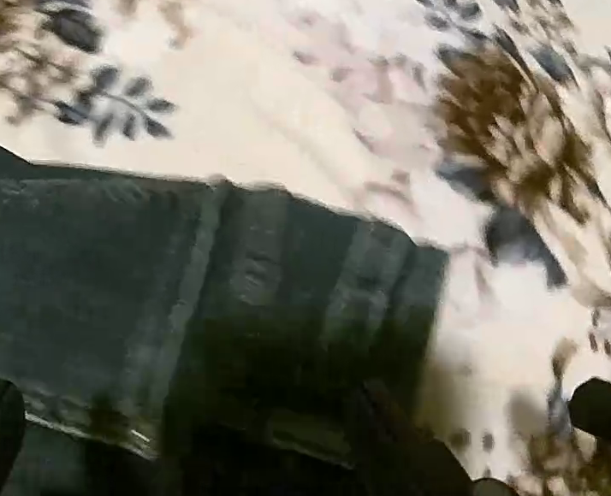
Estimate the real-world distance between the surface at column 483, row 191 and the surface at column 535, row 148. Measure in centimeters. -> Roughly 6.7 centimeters in a straight line.
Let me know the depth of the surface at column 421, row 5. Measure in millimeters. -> About 367 millimeters.
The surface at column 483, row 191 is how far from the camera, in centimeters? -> It's 29.7 centimeters away.
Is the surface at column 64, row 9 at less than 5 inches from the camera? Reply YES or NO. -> NO
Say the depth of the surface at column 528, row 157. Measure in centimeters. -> 32.0 centimeters or so.
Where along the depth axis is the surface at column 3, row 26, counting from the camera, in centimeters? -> Roughly 28.0 centimeters.
